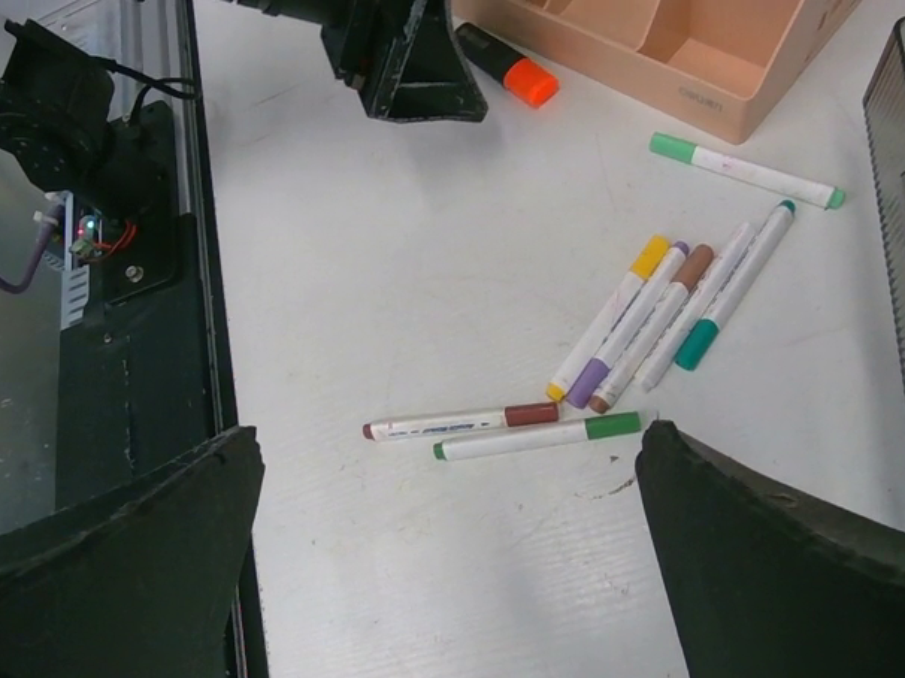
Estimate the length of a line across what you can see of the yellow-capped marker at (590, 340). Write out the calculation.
Physical size ~ 12.4 cm
Edges: (549, 398), (664, 238)
Apparent size = sqrt((664 - 549)**2 + (398 - 238)**2) = 197 px
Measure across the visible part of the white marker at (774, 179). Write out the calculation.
Physical size ~ 12.1 cm
Edges: (651, 141), (842, 201)
Apparent size = sqrt((842 - 651)**2 + (201 - 141)**2) = 200 px
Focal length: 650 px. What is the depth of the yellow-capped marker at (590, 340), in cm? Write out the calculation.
Depth = focal length * physical size / apparent size = 650 * 12.4 / 197 = 40.9 cm
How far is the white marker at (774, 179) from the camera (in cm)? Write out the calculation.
Depth = focal length * physical size / apparent size = 650 * 12.1 / 200 = 39.3 cm
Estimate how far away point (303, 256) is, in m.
0.48
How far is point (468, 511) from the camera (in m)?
0.38
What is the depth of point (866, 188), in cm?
38.6
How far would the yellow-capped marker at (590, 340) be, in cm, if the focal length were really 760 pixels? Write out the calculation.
Depth = focal length * physical size / apparent size = 760 * 12.4 / 197 = 47.8 cm
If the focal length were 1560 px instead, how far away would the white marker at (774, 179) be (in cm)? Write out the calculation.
Depth = focal length * physical size / apparent size = 1560 * 12.1 / 200 = 94.4 cm
